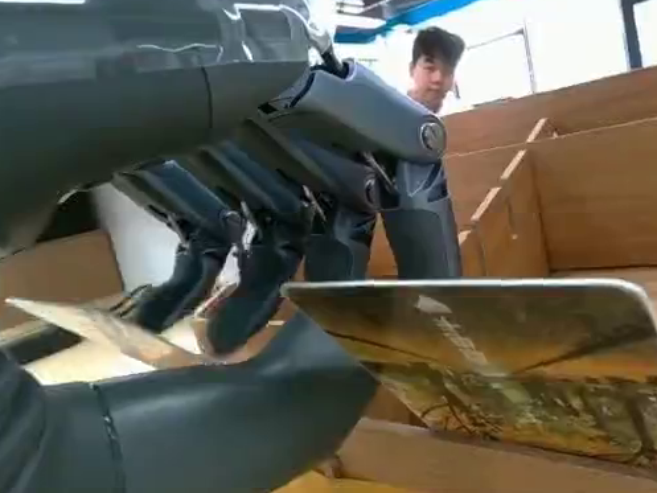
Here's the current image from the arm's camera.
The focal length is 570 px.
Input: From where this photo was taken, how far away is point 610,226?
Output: 19.5 cm
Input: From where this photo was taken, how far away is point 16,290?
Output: 86.1 cm
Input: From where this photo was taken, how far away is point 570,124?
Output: 22.4 cm
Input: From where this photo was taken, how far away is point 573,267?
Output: 21.0 cm
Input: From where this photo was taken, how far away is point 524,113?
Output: 23.4 cm
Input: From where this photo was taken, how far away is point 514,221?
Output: 19.6 cm
